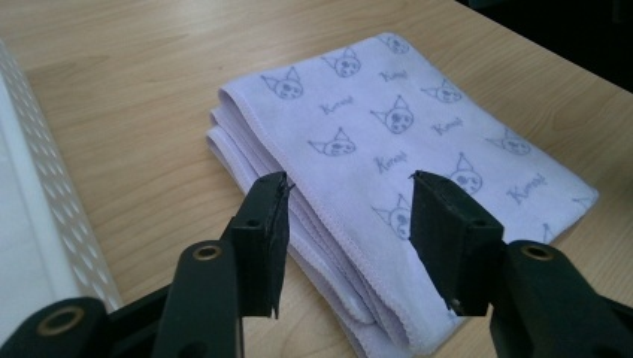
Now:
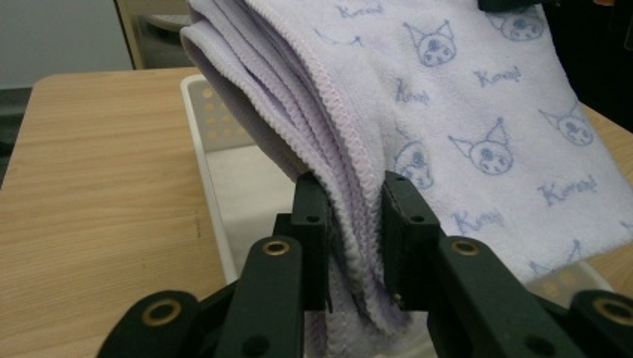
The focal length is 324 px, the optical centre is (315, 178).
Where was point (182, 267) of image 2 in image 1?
out of view
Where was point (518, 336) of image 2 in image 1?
on the gripper
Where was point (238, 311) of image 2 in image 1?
on the gripper
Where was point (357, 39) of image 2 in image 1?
moved
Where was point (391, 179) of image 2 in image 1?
moved
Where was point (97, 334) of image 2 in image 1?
out of view
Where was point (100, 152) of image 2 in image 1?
out of view
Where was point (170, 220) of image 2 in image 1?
out of view
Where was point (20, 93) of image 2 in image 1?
out of view
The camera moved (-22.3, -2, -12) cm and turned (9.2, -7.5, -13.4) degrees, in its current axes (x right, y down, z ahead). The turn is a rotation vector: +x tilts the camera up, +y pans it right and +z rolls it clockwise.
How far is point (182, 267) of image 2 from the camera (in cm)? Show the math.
In image 1: out of view, so can't triangulate
Estimated depth ≈ 24.8 cm
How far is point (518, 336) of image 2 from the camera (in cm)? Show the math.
In image 1: it moves with the camera, so can't triangulate
Estimated depth ≈ 4.7 cm
